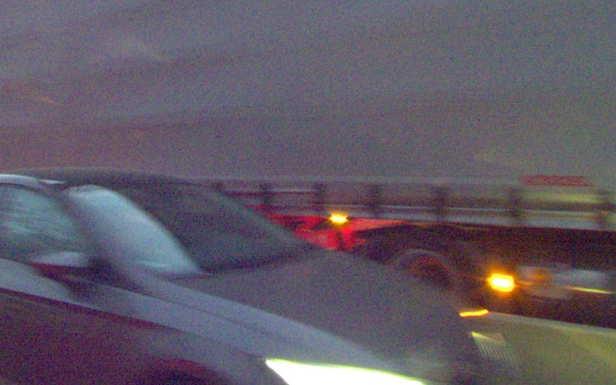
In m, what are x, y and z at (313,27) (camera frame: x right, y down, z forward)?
(0.04, -1.43, 5.81)

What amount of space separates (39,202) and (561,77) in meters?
4.04

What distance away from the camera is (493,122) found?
16.8 feet

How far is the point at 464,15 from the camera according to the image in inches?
202

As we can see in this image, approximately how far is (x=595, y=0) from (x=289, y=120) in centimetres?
246

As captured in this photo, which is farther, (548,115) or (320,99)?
(320,99)

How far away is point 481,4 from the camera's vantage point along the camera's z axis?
5.10 m

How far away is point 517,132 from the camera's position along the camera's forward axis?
5253mm

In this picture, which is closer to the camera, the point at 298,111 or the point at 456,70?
the point at 456,70

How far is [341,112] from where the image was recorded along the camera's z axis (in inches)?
224

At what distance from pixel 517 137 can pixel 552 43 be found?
667 millimetres

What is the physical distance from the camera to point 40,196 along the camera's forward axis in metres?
5.15

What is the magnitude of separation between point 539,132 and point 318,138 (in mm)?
1761

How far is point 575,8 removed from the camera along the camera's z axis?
4847 mm

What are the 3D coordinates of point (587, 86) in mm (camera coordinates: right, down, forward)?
(1849, -713, 4841)

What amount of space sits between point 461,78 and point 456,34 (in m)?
0.33

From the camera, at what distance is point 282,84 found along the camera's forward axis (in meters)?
5.97

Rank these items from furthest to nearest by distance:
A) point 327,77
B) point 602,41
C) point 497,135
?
point 327,77 > point 497,135 > point 602,41

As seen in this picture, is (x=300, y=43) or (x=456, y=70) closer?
(x=456, y=70)

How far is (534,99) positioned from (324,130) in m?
1.65

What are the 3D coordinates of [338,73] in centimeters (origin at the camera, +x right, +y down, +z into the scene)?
(25, -100, 572)

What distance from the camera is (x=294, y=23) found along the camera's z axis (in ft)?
19.2

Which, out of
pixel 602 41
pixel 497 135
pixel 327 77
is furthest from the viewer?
pixel 327 77
